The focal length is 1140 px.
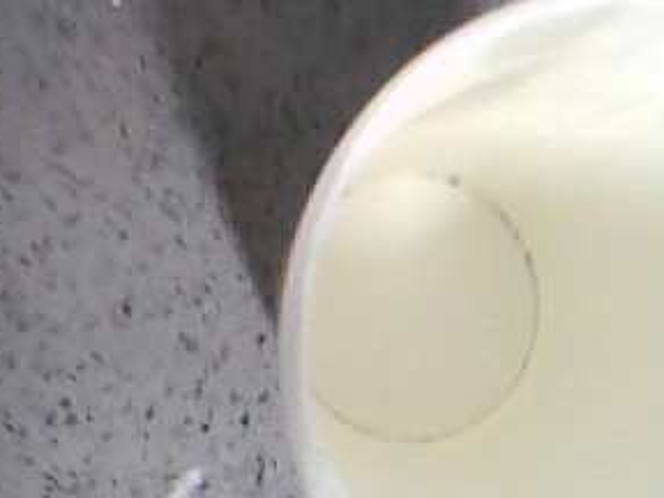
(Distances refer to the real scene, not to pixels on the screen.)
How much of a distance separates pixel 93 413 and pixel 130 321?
20 millimetres

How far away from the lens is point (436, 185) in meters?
0.26

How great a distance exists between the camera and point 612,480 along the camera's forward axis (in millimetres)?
202

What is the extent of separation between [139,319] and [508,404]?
82 mm

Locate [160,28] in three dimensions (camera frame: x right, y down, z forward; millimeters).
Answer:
(-38, -49, 250)

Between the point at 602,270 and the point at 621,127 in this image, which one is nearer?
the point at 621,127

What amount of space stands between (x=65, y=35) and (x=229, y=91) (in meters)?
0.04

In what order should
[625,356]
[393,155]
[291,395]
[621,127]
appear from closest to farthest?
[291,395]
[621,127]
[625,356]
[393,155]

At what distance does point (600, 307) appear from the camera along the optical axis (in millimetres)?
228

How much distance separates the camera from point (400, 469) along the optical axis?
23.7cm

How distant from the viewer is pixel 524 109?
0.627 ft

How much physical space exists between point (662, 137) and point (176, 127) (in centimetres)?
11.2

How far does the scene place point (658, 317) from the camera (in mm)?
205

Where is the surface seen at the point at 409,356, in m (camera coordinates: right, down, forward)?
(0.017, 0.023, 0.255)

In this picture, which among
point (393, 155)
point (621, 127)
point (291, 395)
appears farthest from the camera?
point (393, 155)

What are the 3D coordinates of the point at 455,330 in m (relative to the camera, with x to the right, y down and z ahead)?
(0.027, 0.018, 0.257)

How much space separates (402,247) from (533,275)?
0.03 m

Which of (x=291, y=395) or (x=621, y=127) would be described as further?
(x=621, y=127)

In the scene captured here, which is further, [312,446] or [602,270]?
[602,270]

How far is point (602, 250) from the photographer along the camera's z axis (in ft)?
0.72

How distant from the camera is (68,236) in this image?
247mm

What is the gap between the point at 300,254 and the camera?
141mm

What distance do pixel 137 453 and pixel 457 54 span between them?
0.14m
